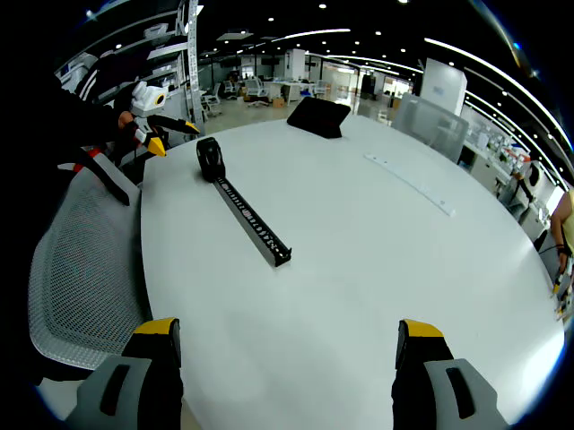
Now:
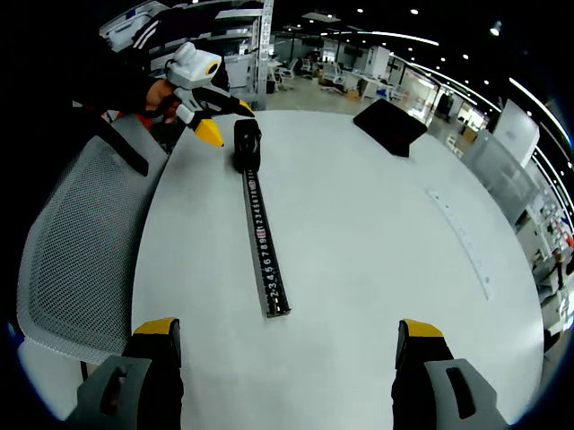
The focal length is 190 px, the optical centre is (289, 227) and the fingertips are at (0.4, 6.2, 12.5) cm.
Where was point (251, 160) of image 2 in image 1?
[218, 171]
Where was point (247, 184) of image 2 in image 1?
[221, 187]
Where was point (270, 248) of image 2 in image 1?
[268, 232]
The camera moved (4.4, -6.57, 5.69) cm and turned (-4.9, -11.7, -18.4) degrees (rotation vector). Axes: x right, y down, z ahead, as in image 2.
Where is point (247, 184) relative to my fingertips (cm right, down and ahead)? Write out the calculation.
Match in image 1: (221, 187)
Lens distortion: too large to triangulate
Estimated depth ~ 30.3 cm
Right of the camera ~ -6.8 cm
Down from the camera ~ -7.2 cm
Offset = (right, down, depth) - fingertips = (-6.8, -7.2, 30.3) - (0.4, 6.2, 12.5) = (-7.2, -13.4, 17.8) cm
Would the fingertips close on that exact spot? no
